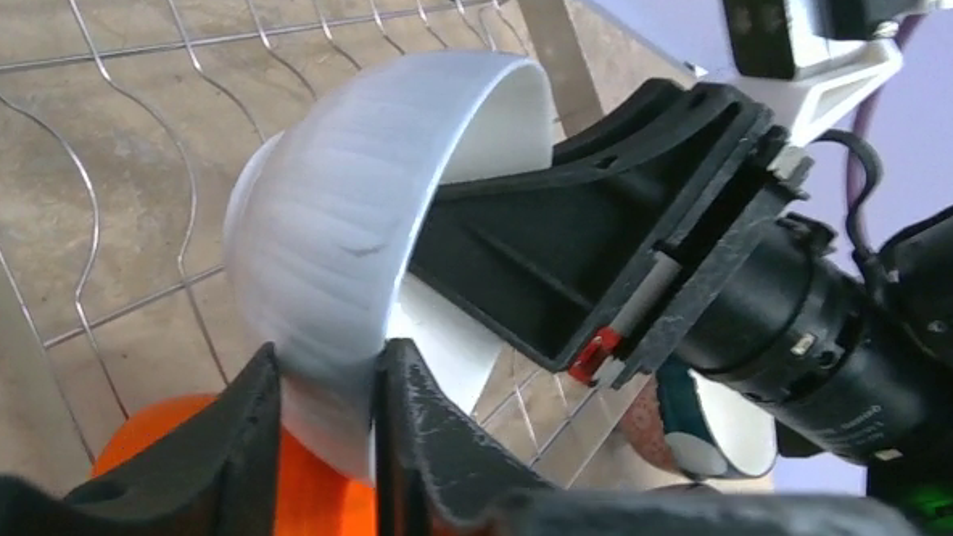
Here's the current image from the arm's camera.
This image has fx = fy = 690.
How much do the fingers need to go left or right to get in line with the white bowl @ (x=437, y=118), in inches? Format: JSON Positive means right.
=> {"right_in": 0.8}
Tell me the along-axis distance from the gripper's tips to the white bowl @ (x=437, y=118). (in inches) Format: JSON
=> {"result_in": 1.2}
